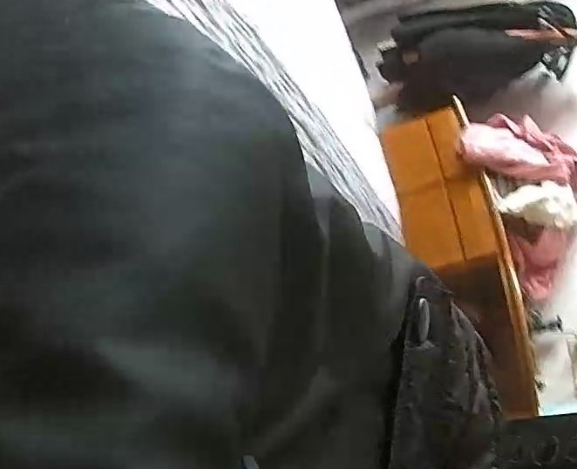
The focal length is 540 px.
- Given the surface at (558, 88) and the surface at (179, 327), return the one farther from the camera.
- The surface at (558, 88)
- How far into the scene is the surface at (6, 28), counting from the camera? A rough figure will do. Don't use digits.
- Four inches
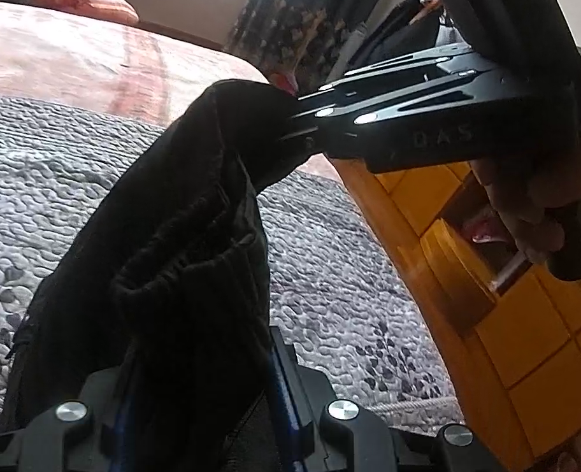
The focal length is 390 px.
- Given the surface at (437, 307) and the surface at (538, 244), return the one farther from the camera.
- The surface at (437, 307)
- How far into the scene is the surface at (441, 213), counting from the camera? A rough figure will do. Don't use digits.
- Eighty-nine inches
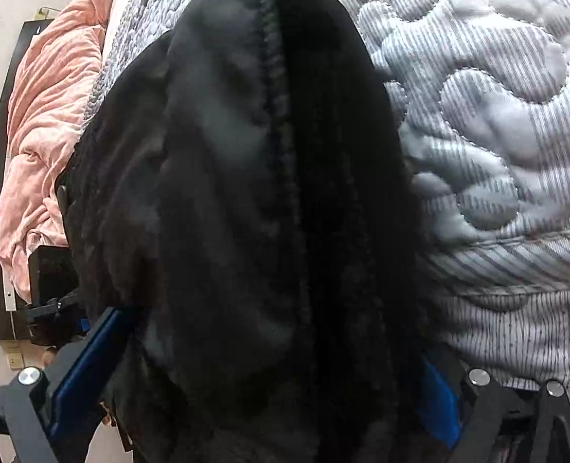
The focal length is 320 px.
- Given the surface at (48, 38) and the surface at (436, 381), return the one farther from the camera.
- The surface at (48, 38)
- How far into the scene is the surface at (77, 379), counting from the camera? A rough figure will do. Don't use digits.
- Three inches
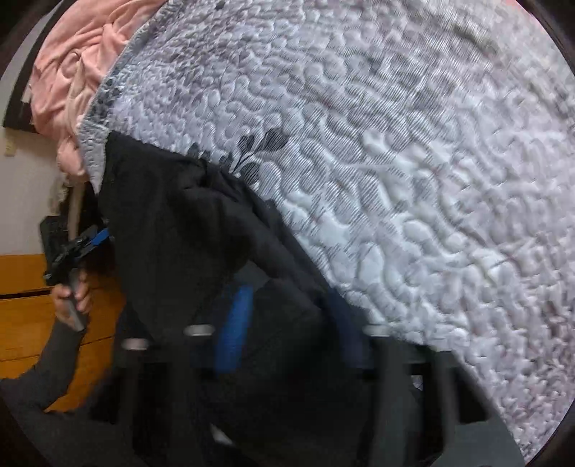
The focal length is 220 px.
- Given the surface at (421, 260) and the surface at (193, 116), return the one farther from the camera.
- The surface at (193, 116)
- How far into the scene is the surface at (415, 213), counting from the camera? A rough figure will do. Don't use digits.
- Five inches
